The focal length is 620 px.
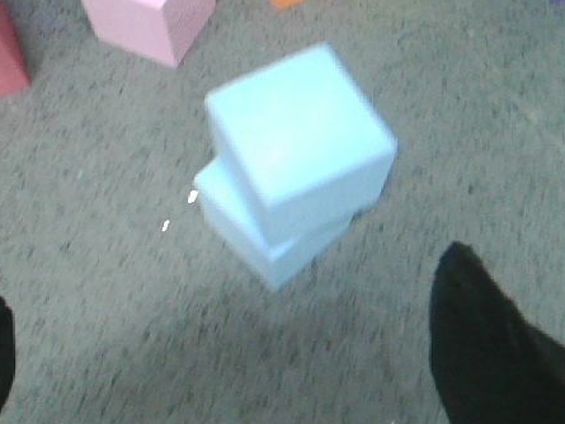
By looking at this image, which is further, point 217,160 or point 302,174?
point 217,160

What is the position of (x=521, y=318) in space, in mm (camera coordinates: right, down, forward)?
(32, 14, 87)

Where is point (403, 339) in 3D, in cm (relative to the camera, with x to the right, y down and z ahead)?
(6.3, 6.7, 33.8)

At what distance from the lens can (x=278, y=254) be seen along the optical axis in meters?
0.296

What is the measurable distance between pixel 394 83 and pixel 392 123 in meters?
0.030

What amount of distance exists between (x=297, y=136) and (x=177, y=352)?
0.484 ft

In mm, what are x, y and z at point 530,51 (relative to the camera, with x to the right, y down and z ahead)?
(159, -104, 413)

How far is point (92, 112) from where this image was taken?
390 millimetres

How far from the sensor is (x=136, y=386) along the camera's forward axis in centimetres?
32.5

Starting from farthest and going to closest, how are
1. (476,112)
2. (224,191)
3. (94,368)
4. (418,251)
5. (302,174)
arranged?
(476,112)
(418,251)
(94,368)
(224,191)
(302,174)

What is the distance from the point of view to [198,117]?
390 millimetres

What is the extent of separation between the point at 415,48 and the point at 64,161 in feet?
0.780

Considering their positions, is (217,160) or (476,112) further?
(476,112)

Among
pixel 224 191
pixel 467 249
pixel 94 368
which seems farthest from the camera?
pixel 94 368

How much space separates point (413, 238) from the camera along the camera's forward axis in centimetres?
36.1

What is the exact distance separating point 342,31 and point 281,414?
247mm

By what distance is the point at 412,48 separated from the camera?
16.28 inches

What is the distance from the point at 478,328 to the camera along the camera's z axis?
0.306ft

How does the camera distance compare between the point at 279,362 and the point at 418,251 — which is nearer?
the point at 279,362

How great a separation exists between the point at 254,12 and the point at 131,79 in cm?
9.7

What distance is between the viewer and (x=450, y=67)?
1.338ft

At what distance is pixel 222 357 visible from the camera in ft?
1.089

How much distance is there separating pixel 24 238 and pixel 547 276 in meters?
0.294
